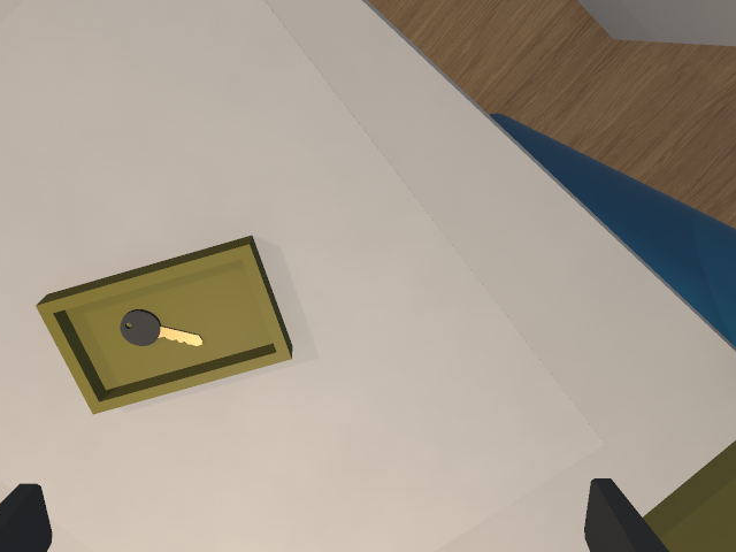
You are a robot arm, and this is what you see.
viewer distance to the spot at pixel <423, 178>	37.0 cm.
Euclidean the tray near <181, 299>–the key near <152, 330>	2.7 cm.
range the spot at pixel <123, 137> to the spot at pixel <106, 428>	19.3 cm.
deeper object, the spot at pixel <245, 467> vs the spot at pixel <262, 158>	The spot at pixel <245, 467>.
